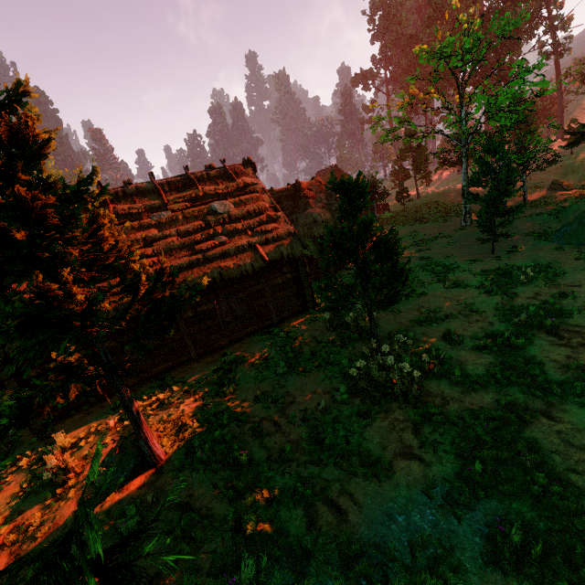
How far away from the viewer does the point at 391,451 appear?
661cm

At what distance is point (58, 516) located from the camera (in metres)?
6.76

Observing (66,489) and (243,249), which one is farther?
(243,249)

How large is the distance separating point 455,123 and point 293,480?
2805 centimetres

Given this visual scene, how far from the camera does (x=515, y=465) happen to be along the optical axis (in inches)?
221

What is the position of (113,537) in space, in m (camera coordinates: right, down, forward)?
(-3.46, 4.73, 5.66)

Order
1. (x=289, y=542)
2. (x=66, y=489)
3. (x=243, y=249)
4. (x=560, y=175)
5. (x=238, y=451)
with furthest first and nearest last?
1. (x=560, y=175)
2. (x=243, y=249)
3. (x=66, y=489)
4. (x=238, y=451)
5. (x=289, y=542)

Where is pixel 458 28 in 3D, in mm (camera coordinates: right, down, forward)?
(24584, -39077, 43344)

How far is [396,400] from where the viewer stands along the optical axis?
8039mm

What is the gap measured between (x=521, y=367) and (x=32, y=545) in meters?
12.5

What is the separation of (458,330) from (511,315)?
1.94 metres

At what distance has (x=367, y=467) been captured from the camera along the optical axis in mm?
6332

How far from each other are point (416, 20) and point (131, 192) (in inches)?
3331

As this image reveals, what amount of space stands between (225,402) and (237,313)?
4.71 meters

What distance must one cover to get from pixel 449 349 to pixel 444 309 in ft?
10.6

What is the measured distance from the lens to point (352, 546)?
16.4 ft

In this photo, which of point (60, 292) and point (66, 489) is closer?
point (60, 292)

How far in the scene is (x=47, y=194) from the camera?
4.84 meters

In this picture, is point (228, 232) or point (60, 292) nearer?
point (60, 292)

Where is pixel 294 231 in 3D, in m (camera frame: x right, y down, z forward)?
(0.11, -2.91, 14.02)

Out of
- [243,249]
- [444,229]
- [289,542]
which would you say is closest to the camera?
[289,542]

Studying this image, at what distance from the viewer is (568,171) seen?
98.4ft

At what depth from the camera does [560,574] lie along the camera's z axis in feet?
13.3
